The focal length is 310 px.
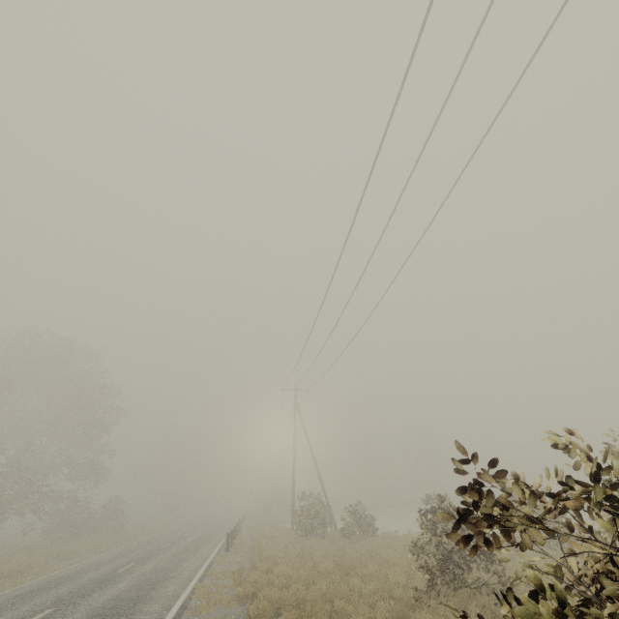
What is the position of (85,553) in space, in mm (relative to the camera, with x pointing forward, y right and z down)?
(21078, -15249, 16632)

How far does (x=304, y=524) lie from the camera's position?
2022 cm

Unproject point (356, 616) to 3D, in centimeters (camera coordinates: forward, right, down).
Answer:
(778, 118, 772)

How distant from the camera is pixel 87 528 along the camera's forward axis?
103 ft

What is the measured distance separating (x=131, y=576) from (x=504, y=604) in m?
15.8

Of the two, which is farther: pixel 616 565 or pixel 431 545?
pixel 431 545

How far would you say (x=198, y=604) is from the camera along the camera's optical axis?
32.0 ft

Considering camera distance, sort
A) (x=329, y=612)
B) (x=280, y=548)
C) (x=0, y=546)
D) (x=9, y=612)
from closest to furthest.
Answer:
(x=329, y=612) → (x=9, y=612) → (x=280, y=548) → (x=0, y=546)

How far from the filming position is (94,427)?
29.2m

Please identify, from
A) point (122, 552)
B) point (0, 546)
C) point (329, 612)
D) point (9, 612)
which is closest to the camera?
point (329, 612)

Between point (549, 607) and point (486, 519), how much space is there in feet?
2.75

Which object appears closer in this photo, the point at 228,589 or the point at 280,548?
the point at 228,589

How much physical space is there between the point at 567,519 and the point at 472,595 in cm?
751

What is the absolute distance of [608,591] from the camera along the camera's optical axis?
2037 mm

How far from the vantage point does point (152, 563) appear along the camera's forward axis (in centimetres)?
1514

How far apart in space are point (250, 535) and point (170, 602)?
61.7 ft

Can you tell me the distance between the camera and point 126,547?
21.7m

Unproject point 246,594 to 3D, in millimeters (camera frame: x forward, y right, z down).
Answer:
(9805, -2007, 9023)

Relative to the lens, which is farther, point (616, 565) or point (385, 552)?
point (385, 552)
